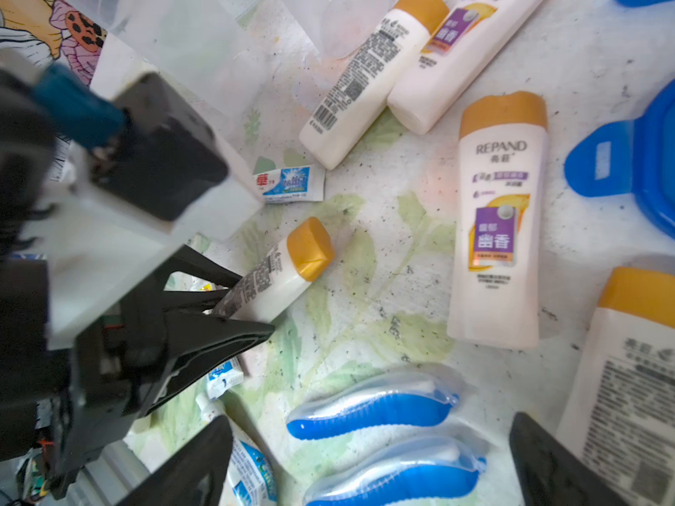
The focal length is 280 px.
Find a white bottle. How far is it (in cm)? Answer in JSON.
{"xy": [479, 27], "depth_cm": 15.5}
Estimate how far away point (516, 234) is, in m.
0.134
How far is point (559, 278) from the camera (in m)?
0.140
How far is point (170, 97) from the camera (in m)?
0.093
